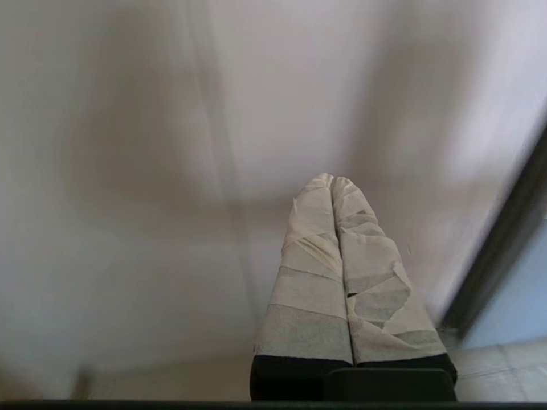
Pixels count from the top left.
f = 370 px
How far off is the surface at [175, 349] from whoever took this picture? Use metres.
The surface at [175, 349] sits about 0.962 metres away.
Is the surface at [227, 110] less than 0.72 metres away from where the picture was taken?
Yes
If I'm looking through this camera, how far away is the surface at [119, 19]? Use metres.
Close to 0.423 metres.
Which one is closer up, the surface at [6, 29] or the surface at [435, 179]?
The surface at [6, 29] is nearer the lens.
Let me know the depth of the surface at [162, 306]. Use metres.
Estimated at 0.818 metres.
